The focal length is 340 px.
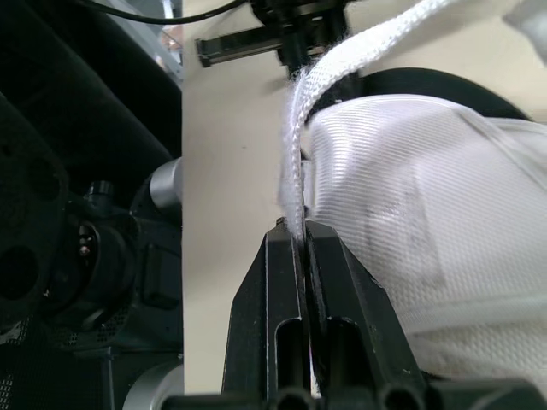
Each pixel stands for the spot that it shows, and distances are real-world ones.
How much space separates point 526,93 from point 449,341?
0.463 feet

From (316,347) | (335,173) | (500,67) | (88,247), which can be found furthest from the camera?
(88,247)

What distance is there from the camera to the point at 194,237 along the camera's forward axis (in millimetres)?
210

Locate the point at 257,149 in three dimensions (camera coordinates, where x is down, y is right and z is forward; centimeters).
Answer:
(-3.8, -1.0, 21.6)

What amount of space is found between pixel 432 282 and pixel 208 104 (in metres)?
0.212

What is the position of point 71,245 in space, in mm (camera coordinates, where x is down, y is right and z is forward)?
(28, -156, 257)

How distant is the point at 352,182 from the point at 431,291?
4.3 cm

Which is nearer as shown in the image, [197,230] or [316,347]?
[316,347]

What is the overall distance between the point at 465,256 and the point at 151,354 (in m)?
0.300

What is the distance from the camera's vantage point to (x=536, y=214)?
0.098 meters

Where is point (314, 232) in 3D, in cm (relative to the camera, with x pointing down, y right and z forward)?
(0.6, 1.0, 8.1)

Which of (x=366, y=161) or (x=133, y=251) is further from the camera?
(x=133, y=251)

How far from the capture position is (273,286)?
0.068 m

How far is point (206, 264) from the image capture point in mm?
198

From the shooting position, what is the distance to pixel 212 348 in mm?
175

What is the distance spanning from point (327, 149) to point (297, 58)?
6.6cm

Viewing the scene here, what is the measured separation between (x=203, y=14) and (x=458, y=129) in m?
0.253

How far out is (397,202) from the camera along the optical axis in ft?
0.360

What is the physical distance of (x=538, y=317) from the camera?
0.081m

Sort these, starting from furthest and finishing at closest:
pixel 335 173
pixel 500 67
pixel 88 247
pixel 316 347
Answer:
pixel 88 247 → pixel 500 67 → pixel 335 173 → pixel 316 347

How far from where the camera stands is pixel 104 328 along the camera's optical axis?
282 mm

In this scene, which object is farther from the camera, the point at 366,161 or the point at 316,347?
the point at 366,161

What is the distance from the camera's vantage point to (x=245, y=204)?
20.3 cm
